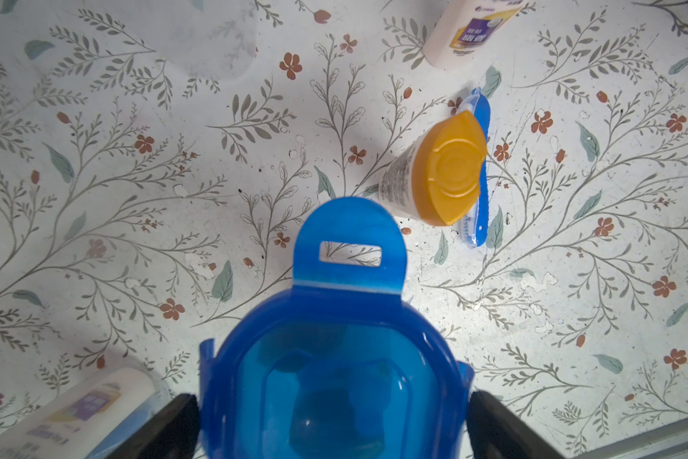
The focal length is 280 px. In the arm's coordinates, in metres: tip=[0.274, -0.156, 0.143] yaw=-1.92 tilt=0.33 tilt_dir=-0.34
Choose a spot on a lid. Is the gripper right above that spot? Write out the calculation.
Lid: at (450, 156)
Spot straight below the gripper: (341, 289)
Error right in the picture ≈ 0.046 m
Error up in the picture ≈ 0.083 m
Picture right, in the arm's axes = (cos(yaw), sin(yaw)) = (cos(-1.92), sin(-1.92)) = (-0.342, -0.940)
Picture up, in the arm's axes = (-sin(yaw), cos(yaw)) = (0.940, -0.342)
Move = error right × picture right + error up × picture up = 0.046 × (-0.342, -0.940) + 0.083 × (0.940, -0.342) = (0.062, -0.072) m
Goal = tip + move = (0.274, -0.156) + (0.062, -0.072) = (0.336, -0.228) m
Length of the move = √(0.062² + (-0.072)²) = 0.095 m
Lined up (within 0.02 m)? 0.095 ≥ 0.02, so no
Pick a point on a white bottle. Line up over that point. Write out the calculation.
White bottle: at (473, 19)
Spot straight below the gripper: (341, 289)
Error right in the picture ≈ 0.078 m
Error up in the picture ≈ 0.163 m
Picture right, in the arm's axes = (cos(yaw), sin(yaw)) = (cos(-1.92), sin(-1.92)) = (-0.342, -0.940)
Picture up, in the arm's axes = (-sin(yaw), cos(yaw)) = (0.940, -0.342)
Move = error right × picture right + error up × picture up = 0.078 × (-0.342, -0.940) + 0.163 × (0.940, -0.342) = (0.127, -0.129) m
Goal = tip + move = (0.274, -0.156) + (0.127, -0.129) = (0.401, -0.285) m
Length of the move = √(0.127² + (-0.129)²) = 0.181 m
Lined up to begin with (within 0.02 m)? 0.181 ≥ 0.02, so no
